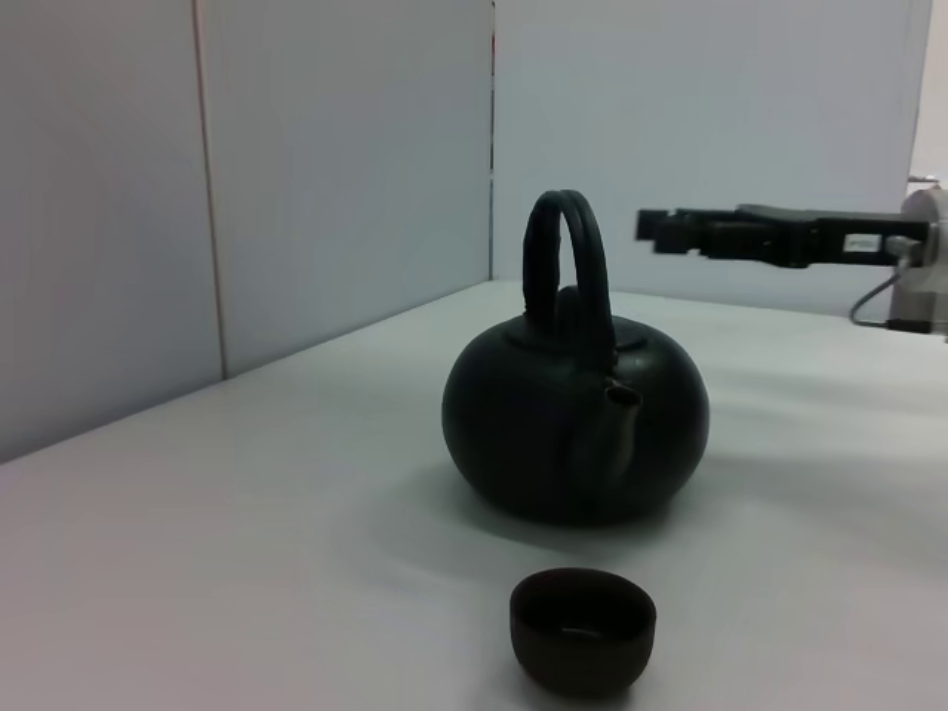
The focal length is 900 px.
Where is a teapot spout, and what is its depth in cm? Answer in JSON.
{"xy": [603, 445], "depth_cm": 37.7}
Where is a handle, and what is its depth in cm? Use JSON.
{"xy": [557, 203], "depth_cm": 41.3}
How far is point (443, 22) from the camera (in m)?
0.830
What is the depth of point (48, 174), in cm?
50.8
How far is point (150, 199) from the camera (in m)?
0.572
